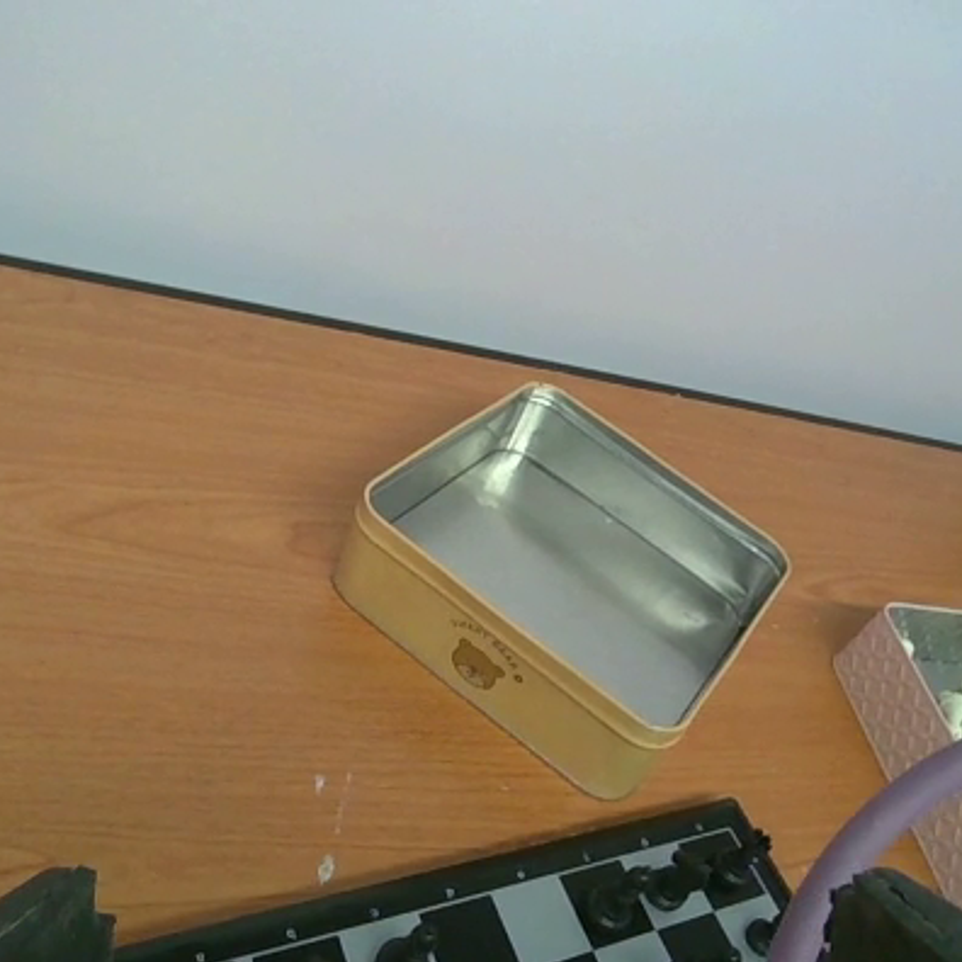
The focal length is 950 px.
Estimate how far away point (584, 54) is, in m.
0.560
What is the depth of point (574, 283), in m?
0.679
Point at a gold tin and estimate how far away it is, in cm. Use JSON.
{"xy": [555, 572], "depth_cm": 52.9}
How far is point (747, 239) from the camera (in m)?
0.675
